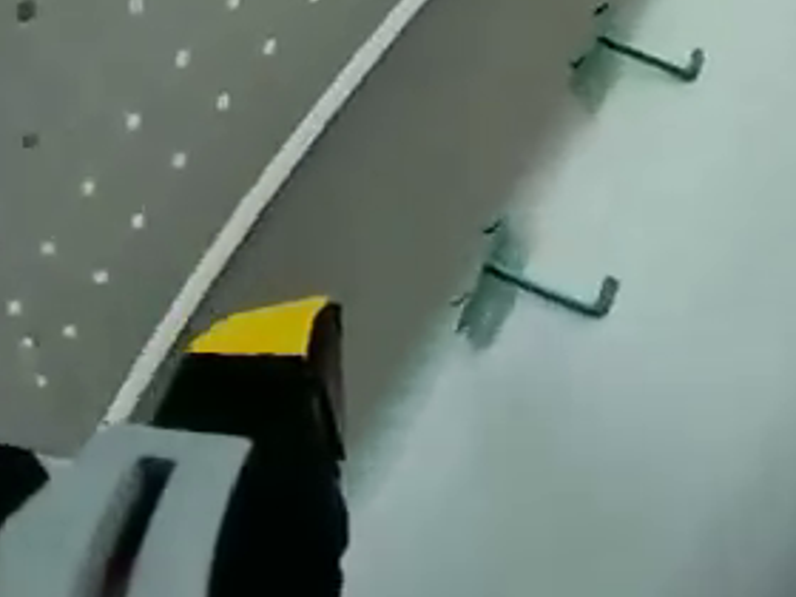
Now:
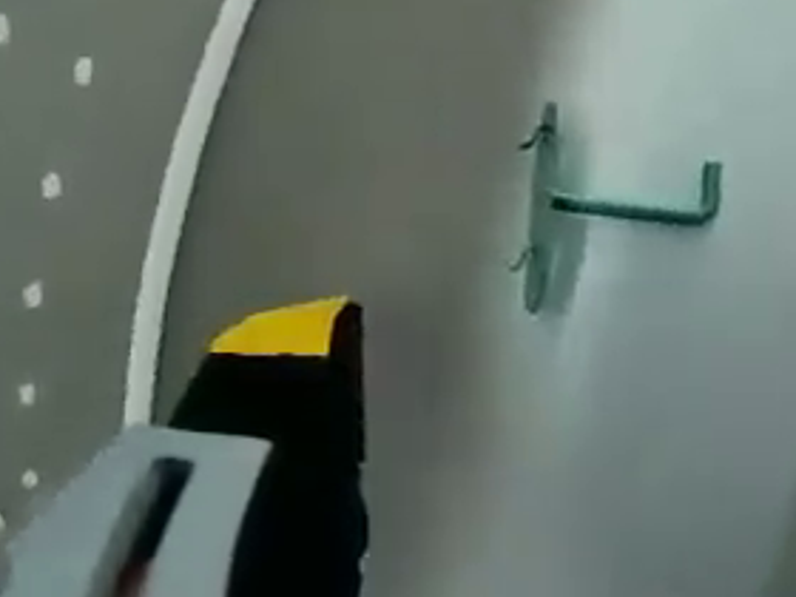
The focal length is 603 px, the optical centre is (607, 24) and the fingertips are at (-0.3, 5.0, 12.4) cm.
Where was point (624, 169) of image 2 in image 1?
[549, 266]
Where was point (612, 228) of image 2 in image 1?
[532, 302]
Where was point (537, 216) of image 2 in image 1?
[482, 276]
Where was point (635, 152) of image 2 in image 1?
[562, 258]
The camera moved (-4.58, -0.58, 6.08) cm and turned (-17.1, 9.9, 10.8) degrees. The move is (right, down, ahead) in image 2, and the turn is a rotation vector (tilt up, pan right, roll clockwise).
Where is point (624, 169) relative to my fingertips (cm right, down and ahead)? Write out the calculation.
Same point in image 1: (549, 266)
Lens distortion: small
Corrected for the turn = (549, 266) rotated by (17.1, -9.9, -10.8) degrees = (477, 94)
Shift in x = 477 - 624 = -147 px
Pixels from centre = 477 - 607 = -130 px
Depth = (focal length · move right - pixels from centre · move ahead) / shift = (603 · (-4.58) - (-130) · 6.08) / (-147) = (-2761.74 - (-790.4)) / (-147) = -1971.34 / (-147) = 13.4 cm
Right of the camera = (x - centre x) · depth / focal length = (624 - 607) · 13.4 / 603 = 0.4 cm
Down from the camera = (y - centre y) · depth / focal length = (169 - 24) · 13.4 / 603 = 3.2 cm
Offset = (right, down, depth) - fingertips = (0.4, 3.2, 13.4) - (-0.3, 5.0, 12.4) = (0.7, -1.8, 1.0) cm
If I closed now, would that point be between the fingertips? maybe
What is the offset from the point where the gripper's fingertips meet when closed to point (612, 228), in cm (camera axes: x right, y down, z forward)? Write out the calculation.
Same point in image 1: (532, 302)
Lens distortion: noticeable, but triangulation still works here
Corrected for the turn = (532, 302) rotated by (17.1, -9.9, -10.8) degrees = (469, 128)
Shift in x = 469 - 612 = -143 px
Pixels from centre = 469 - 607 = -138 px
Depth = (focal length · move right - pixels from centre · move ahead) / shift = (603 · (-4.58) - (-138) · 6.08) / (-143) = (-2761.74 - (-839.04)) / (-143) = -1922.7 / (-143) = 13.4 cm
Right of the camera ≈ 0.1 cm
Down from the camera ≈ 4.7 cm
Offset = (right, down, depth) - fingertips = (0.1, 4.7, 13.4) - (-0.3, 5.0, 12.4) = (0.4, -0.3, 1.0) cm
If I closed now, would that point be between the fingertips? maybe
